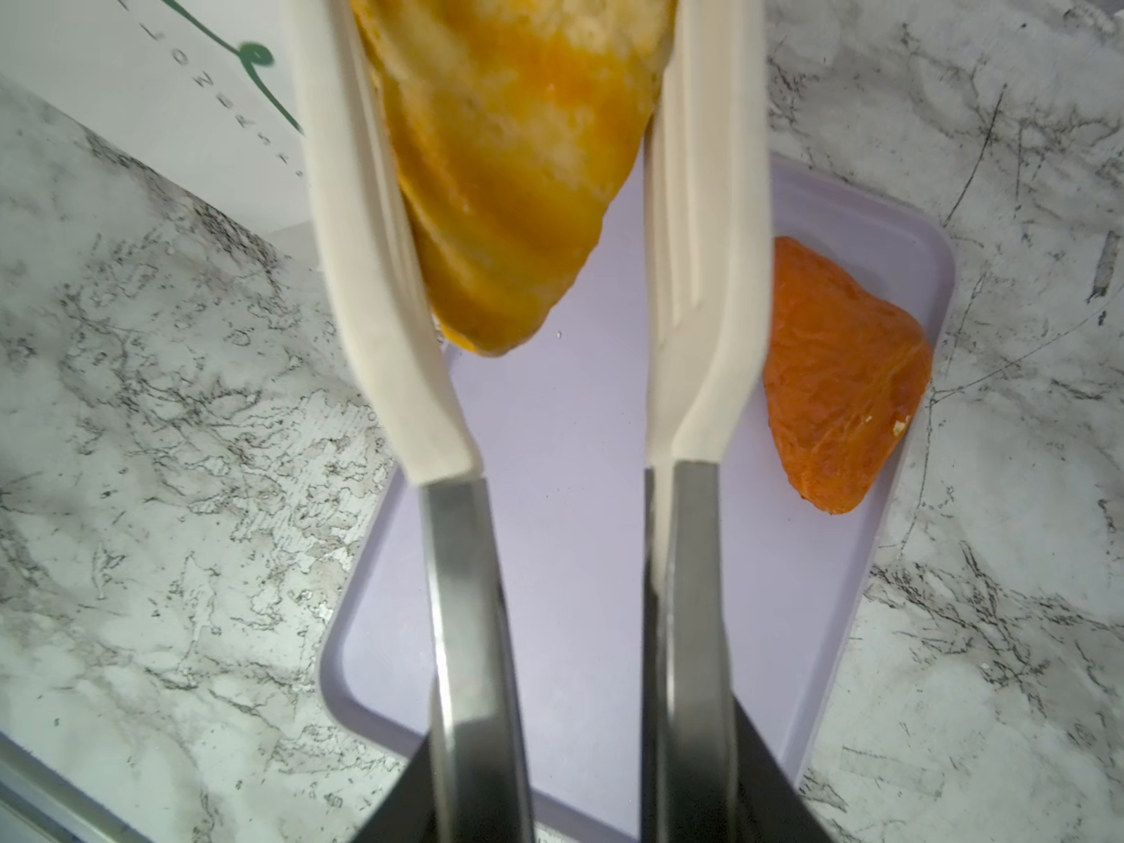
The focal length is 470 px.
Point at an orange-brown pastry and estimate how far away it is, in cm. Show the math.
Position in the image: (848, 358)
Edge pixels: (836, 513), (855, 281)
Size in pixels = √((855 - 836)² + (513 - 281)²) = 233 px
Physical size ≈ 11.8 cm
Depth = focal length · physical size / size in pixels = 470 · 11.8 / 233 = 23.8 cm
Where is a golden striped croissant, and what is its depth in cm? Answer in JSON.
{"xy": [515, 86], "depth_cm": 8.2}
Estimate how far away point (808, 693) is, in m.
0.26
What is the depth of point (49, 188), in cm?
31.0
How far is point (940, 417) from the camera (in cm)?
28.2
